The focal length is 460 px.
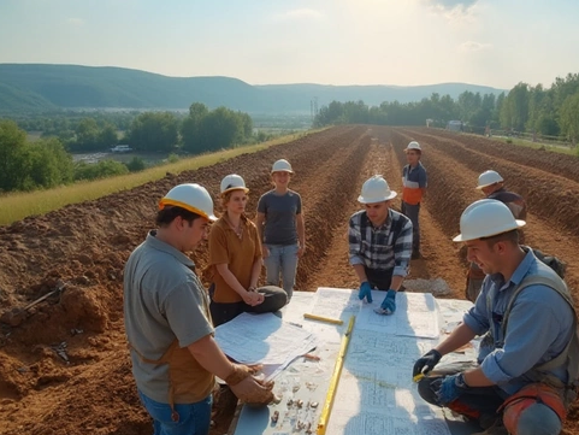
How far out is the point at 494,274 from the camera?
265 centimetres

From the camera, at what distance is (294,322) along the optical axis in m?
3.83

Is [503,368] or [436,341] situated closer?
[503,368]

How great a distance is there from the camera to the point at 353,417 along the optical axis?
268 centimetres

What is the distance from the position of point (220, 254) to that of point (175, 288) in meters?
1.71

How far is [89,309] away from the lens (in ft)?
19.8

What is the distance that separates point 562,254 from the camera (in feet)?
28.2

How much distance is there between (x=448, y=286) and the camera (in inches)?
311

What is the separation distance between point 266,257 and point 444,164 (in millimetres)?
17063

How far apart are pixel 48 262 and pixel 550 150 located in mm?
27836

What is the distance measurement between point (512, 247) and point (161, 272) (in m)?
1.84

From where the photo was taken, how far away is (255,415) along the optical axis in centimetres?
275

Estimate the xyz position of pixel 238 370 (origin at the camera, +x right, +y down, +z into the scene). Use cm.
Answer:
(-28, 85, 255)

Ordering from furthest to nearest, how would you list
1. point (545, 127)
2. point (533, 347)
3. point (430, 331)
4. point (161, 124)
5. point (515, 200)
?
point (161, 124)
point (545, 127)
point (515, 200)
point (430, 331)
point (533, 347)

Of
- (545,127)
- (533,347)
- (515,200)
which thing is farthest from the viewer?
(545,127)

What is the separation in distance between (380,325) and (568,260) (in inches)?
250

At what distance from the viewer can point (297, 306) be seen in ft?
13.6

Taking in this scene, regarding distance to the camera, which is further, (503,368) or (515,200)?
(515,200)

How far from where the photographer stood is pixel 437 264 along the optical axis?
8.98 m

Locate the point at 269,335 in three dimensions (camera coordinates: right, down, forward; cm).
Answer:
(-15, 92, 356)

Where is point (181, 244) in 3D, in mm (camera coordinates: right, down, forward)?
(-568, 140, 2449)

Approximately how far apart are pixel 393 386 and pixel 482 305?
789 mm
